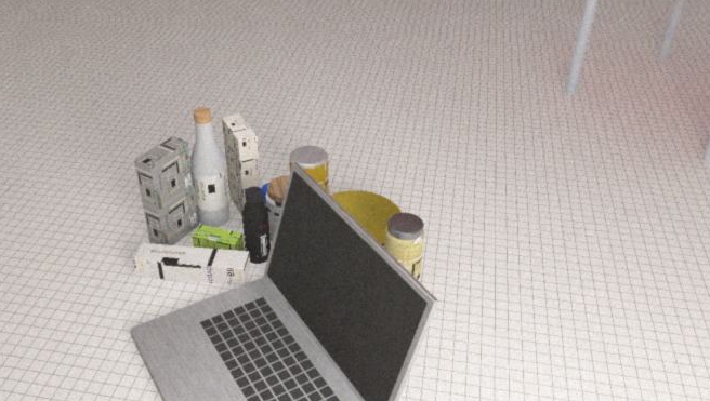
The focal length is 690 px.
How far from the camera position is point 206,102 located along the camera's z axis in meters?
1.687

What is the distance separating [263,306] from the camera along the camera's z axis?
1.106 metres

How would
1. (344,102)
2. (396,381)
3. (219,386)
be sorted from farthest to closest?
(344,102)
(219,386)
(396,381)

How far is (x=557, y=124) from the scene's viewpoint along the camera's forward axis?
1.635 m

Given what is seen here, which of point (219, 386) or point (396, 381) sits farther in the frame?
point (219, 386)

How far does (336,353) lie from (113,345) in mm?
347

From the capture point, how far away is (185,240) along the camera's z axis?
49.39 inches

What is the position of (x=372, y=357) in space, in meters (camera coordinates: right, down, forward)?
(0.024, 0.212, 0.934)

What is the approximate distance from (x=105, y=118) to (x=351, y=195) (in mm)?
677

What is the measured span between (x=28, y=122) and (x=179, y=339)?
83.5 cm

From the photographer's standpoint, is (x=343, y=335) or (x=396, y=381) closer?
(x=396, y=381)

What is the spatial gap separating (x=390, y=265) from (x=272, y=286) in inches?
12.43

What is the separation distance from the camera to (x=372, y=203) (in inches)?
51.89

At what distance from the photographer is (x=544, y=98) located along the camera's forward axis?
1.740 m

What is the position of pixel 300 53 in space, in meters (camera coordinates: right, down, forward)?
(-0.153, -0.412, 1.930)

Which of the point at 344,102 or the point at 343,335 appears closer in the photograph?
the point at 343,335

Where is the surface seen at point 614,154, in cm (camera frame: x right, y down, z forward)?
(56.6, -10.2, 153.6)

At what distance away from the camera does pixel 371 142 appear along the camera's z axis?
1.552 m

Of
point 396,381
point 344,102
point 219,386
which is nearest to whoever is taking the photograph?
point 396,381

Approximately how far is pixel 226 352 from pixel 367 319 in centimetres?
23.5

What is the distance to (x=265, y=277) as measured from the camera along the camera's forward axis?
1.160 meters

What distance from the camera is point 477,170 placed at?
147.0 centimetres

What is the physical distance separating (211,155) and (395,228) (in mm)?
353
